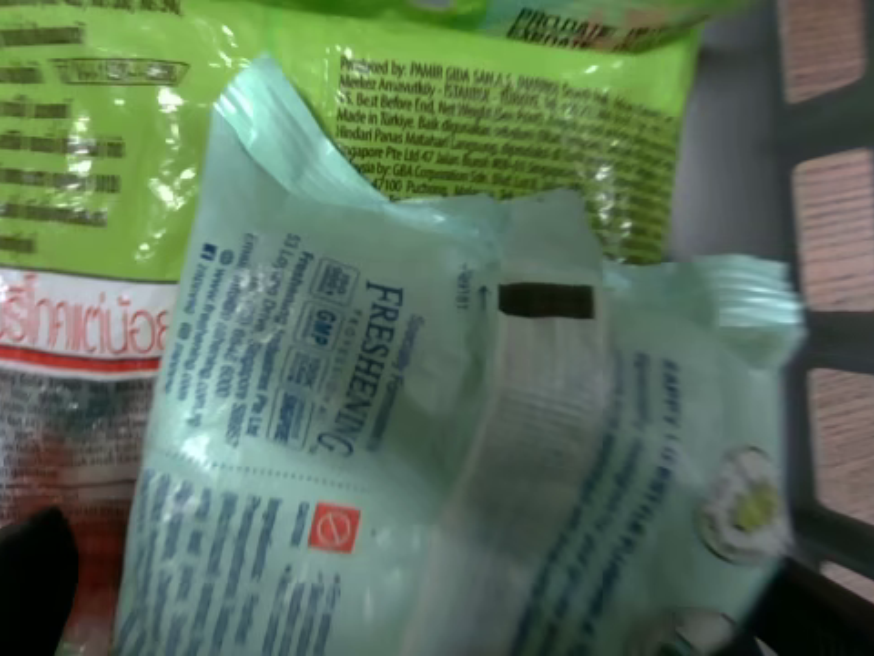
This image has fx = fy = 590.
(1) How far are the pincers' tips from the pale mint wipes packet? Measure in mm. A rough figure will do. Number only.
Solution: 32
